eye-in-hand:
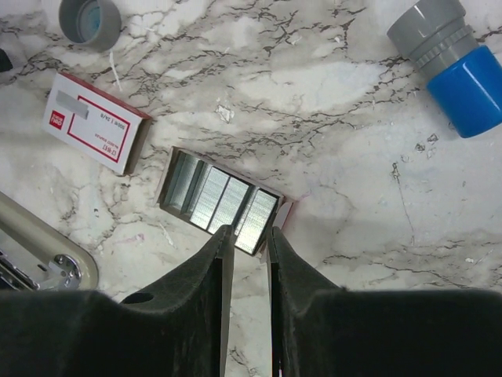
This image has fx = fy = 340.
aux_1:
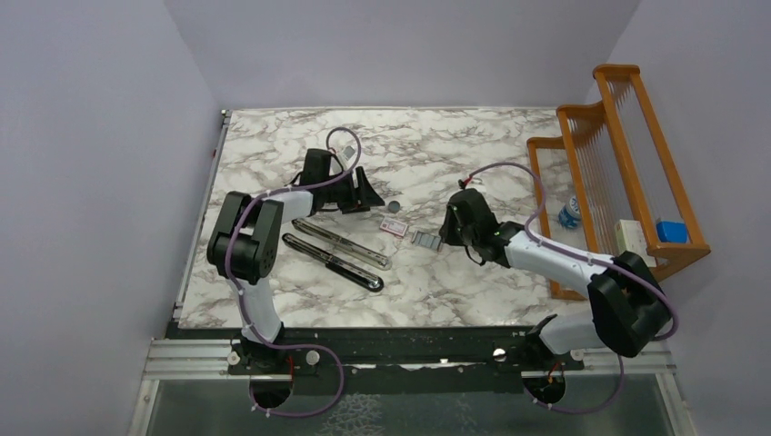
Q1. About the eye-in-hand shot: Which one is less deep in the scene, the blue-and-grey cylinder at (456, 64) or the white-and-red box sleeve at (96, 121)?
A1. The blue-and-grey cylinder.

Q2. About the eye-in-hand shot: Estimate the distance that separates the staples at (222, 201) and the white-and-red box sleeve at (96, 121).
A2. 3.7 inches.

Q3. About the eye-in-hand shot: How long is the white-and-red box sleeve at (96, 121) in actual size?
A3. 2.7 inches.

